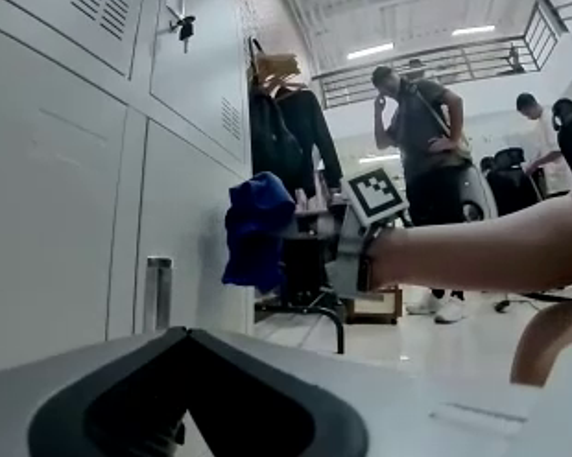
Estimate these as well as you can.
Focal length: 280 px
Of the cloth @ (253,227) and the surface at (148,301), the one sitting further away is the cloth @ (253,227).
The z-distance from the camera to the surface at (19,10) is 11 cm.
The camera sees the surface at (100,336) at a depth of 18 cm.
